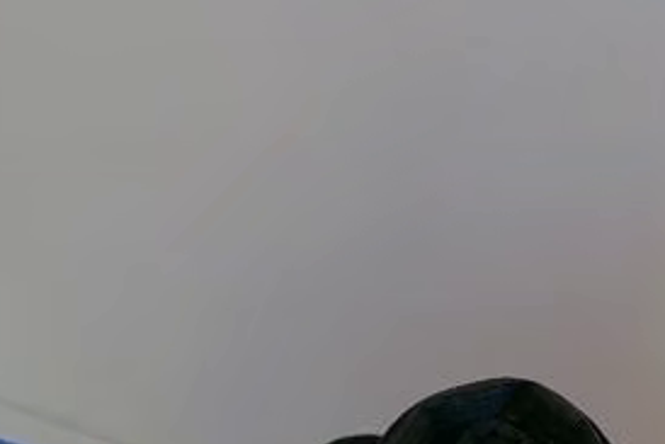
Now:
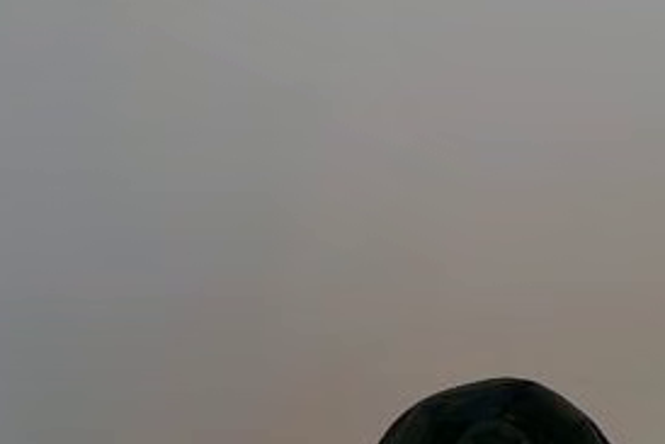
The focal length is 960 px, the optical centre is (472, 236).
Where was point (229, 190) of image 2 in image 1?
[605, 165]
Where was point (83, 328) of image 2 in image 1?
[431, 311]
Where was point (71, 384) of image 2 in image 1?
[414, 369]
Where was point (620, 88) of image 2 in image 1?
out of view
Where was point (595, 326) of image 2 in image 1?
out of view
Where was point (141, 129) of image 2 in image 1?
[512, 97]
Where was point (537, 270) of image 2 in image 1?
out of view
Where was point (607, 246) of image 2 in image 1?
out of view
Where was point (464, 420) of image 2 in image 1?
on the gripper
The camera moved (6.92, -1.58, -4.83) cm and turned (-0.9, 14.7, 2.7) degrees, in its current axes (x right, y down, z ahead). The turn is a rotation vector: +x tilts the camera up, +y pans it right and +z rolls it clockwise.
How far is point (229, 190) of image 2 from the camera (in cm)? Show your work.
Match in image 1: (605, 165)
Lens distortion: small
Without the rotation = (605, 165) rotated by (0.9, -14.7, -2.7) degrees = (354, 150)
Disparity in x = 354 - 229 = 125 px
Pixels from centre = 354 - 472 = -118 px
Depth = (focal length * move right - pixels from centre * move ahead) / disparity = (960 * 6.92 - (-118) * (-4.83)) / 125 = (6643.2 - 569.94) / 125 = 6073.26 / 125 = 48.6 cm
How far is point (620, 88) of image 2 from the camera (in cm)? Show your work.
Match in image 1: out of view, so can't triangulate
Estimated depth ~ 42.2 cm
